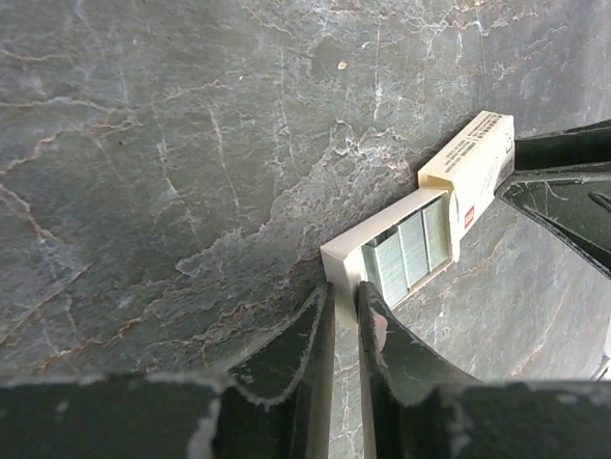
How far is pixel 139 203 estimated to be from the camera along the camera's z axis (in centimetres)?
10.6

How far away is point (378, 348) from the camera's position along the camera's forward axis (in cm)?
8.9

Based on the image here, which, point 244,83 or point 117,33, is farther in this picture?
point 244,83

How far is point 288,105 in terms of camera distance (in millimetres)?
128

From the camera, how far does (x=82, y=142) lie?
96mm

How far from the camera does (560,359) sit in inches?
14.83

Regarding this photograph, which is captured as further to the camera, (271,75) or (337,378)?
(337,378)

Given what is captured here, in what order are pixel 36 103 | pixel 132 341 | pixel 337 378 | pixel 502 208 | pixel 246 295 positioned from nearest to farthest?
1. pixel 36 103
2. pixel 132 341
3. pixel 246 295
4. pixel 337 378
5. pixel 502 208

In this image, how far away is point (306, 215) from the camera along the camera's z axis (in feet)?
0.46

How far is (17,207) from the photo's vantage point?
91mm

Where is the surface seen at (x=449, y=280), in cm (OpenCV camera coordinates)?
(7.0, 2.5, 21.0)

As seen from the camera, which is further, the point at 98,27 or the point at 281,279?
the point at 281,279

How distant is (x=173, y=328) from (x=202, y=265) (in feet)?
0.06

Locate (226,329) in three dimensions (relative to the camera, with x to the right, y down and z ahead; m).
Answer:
(-0.022, 0.028, 0.128)

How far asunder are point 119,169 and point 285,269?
2.22 inches

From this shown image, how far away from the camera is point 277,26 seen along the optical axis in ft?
0.40

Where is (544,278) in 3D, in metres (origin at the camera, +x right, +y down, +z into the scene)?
(0.170, 0.035, 0.303)

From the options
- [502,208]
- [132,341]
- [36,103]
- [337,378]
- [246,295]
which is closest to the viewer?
[36,103]

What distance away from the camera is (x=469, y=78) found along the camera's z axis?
0.616 feet

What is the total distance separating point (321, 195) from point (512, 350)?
0.718 feet

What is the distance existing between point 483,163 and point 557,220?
0.05m

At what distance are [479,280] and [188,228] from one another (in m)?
0.17
